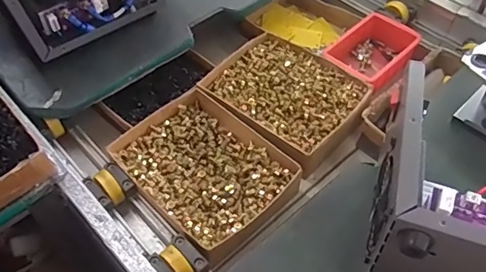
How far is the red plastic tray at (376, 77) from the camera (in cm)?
76.1
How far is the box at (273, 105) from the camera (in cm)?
70.7
